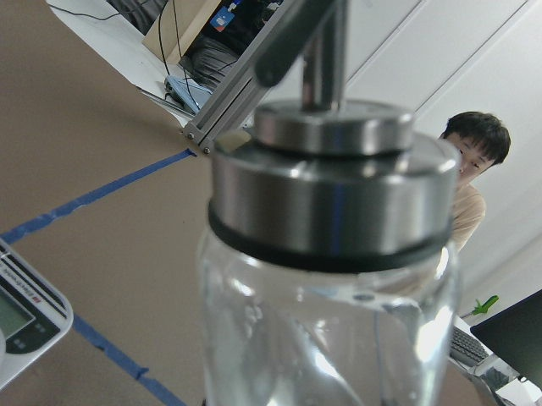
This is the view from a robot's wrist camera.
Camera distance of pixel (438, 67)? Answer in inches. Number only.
87.6
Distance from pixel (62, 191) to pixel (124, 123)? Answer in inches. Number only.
7.6
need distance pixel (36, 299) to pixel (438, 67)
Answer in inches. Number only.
95.2
